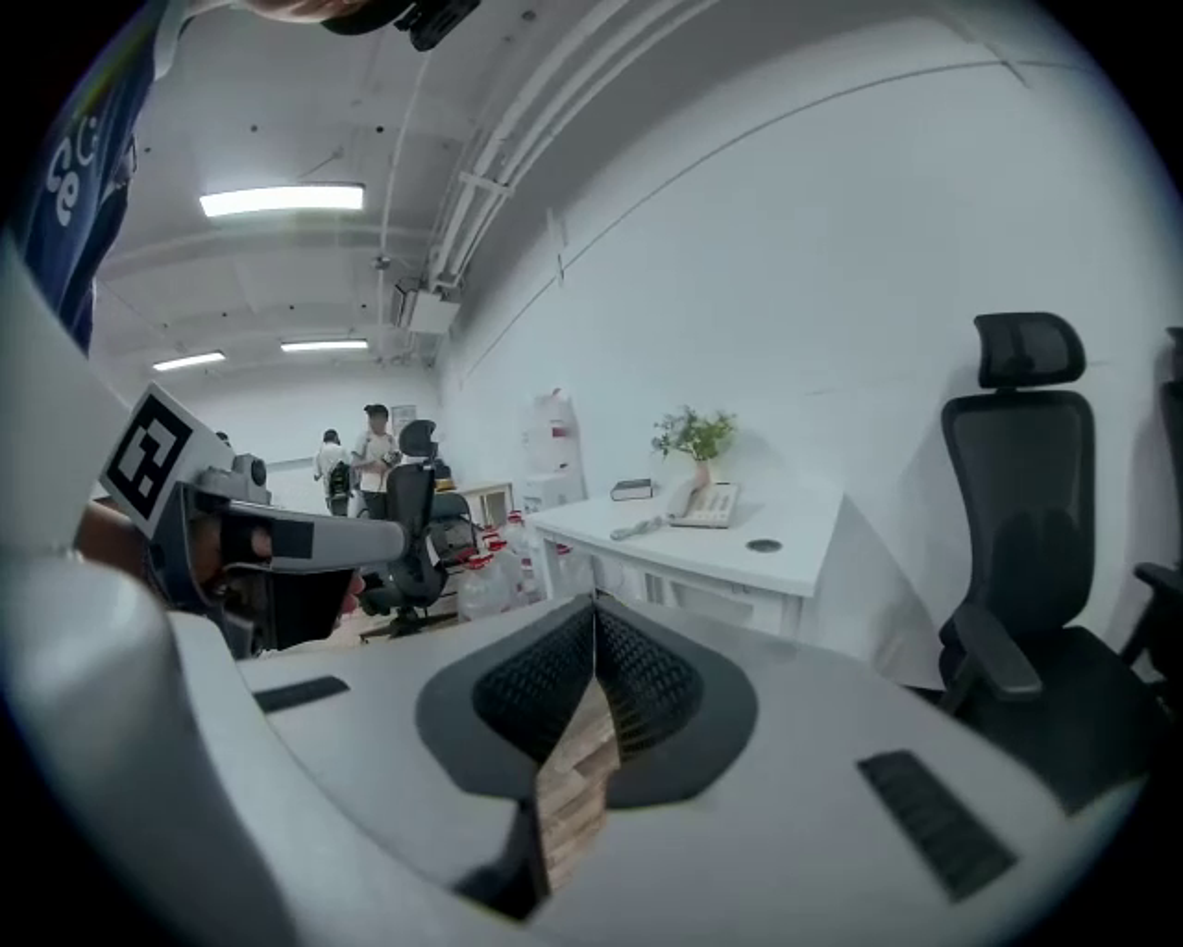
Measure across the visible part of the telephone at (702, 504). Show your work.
True size ~ 16.5 cm
Opposite edges: (669, 501), (735, 507)
Apparent size = sqrt((735 - 669)**2 + (507 - 501)**2) = 66 px
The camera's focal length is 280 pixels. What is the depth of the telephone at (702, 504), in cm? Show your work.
Distance = focal length * true size / apparent size = 280 * 16.5 / 66 = 70.0 cm
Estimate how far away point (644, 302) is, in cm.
119.8
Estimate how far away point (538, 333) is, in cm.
196.4
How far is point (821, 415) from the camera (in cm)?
71.6
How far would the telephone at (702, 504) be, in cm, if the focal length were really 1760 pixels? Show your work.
Distance = focal length * true size / apparent size = 1760 * 16.5 / 66 = 440.0 cm
